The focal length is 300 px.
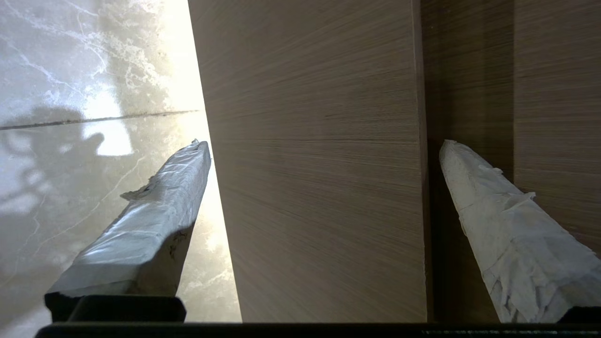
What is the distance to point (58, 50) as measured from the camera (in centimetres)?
37.7

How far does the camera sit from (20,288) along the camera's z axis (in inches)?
14.62

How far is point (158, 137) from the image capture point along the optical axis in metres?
0.447

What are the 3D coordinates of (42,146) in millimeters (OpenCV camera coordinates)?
(-321, -24, 374)

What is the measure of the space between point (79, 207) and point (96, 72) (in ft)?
0.594

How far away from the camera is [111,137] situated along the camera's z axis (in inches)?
16.31

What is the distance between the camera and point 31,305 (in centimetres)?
37.9

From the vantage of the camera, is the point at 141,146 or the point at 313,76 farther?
the point at 141,146

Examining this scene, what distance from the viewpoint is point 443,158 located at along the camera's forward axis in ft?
0.353

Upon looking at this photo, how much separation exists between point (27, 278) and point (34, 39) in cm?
29.3

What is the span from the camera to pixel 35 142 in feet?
1.212

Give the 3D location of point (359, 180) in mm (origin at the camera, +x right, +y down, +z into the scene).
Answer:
(28, 7, 144)

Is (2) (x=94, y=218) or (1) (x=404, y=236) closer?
(1) (x=404, y=236)

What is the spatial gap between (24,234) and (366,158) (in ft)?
1.461

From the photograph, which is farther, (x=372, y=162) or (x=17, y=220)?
(x=17, y=220)

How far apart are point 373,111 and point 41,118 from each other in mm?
429

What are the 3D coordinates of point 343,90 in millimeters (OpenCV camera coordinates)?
(20, -35, 139)

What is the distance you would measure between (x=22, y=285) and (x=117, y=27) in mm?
352

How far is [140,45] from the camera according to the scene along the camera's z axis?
428 millimetres

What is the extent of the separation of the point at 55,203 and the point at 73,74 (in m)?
0.166

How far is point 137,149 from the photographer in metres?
0.433
